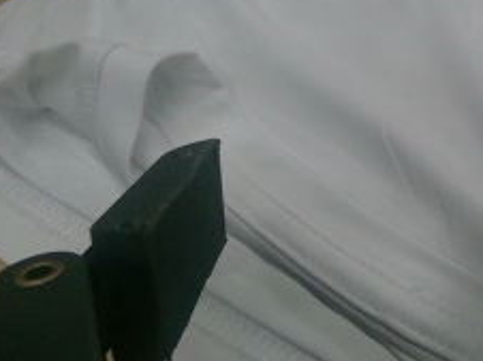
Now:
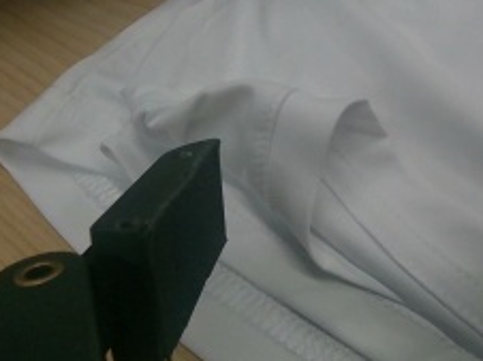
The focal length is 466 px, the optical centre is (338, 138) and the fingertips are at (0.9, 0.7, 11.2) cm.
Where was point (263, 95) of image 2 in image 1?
[89, 50]
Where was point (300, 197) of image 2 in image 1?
[124, 139]
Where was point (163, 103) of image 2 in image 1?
[5, 64]
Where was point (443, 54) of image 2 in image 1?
[288, 14]
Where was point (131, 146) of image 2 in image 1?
out of view
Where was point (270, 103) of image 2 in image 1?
[94, 57]
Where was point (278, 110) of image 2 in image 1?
[102, 62]
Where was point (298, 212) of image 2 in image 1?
[123, 152]
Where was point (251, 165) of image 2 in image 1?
[85, 115]
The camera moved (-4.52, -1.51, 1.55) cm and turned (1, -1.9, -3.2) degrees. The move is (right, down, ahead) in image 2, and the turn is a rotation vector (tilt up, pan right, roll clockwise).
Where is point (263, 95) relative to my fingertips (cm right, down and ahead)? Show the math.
In image 1: (89, 50)
Lens distortion: small
Corrected for the turn = (89, 50) rotated by (-1, 1.9, 3.2) degrees = (114, 47)
Parallax in x = 114 − 263 = -149 px
Pixels from centre = 114 − 338 = -224 px
Depth = (focal length × move right − pixels from centre × move ahead) / parallax = (466 × (-4.52) − (-224) × 1.55) / (-149) = (-2106.32 − (-347.2)) / (-149) = -1759.12 / (-149) = 11.8 cm
Right of the camera = (x − centre x) × depth / focal length = (263 − 338) × 11.8 / 466 = -1.9 cm
Down from the camera = (y − centre y) × depth / focal length = (95 − 138) × 11.8 / 466 = -1.1 cm
Offset = (right, down, depth) − fingertips = (-1.9, -1.1, 11.8) − (0.9, 0.7, 11.2) = (-2.8, -1.8, 0.6) cm
Between the fingers? maybe
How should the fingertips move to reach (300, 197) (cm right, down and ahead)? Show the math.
In image 1: (124, 139)
Lens distortion: small
Corrected for the turn = (124, 139) rotated by (-1, 1.9, 3.2) degrees = (142, 136)
Parallax in x = 142 − 300 = -158 px
Pixels from centre = 142 − 338 = -196 px
Depth = (focal length × move right − pixels from centre × move ahead) / parallax = (466 × (-4.52) − (-196) × 1.55) / (-158) = (-2106.32 − (-303.8)) / (-158) = -1802.52 / (-158) = 11.4 cm
Right of the camera = (x − centre x) × depth / focal length = (300 − 338) × 11.4 / 466 = -0.9 cm
Down from the camera = (y − centre y) × depth / focal length = (197 − 138) × 11.4 / 466 = 1.4 cm
Offset = (right, down, depth) − fingertips = (-0.9, 1.4, 11.4) − (0.9, 0.7, 11.2) = (-1.8, 0.7, 0.2) cm
Between the fingers? yes
